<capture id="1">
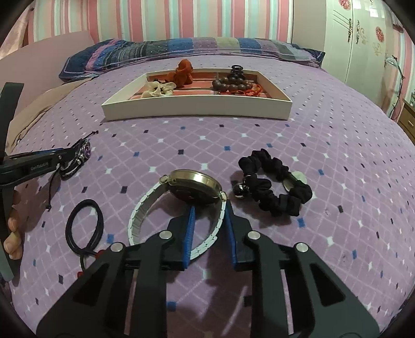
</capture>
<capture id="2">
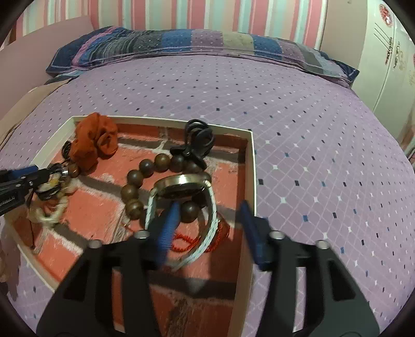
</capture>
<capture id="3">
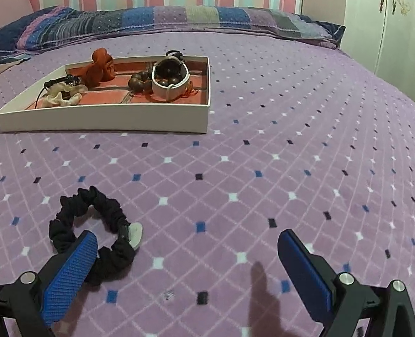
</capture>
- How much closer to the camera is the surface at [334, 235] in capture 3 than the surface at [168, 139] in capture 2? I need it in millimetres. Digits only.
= 77
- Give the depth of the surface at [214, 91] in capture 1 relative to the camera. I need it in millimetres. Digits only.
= 329
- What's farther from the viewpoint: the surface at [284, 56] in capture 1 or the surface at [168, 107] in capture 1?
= surface at [284, 56] in capture 1
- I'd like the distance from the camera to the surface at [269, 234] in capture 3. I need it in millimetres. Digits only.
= 149
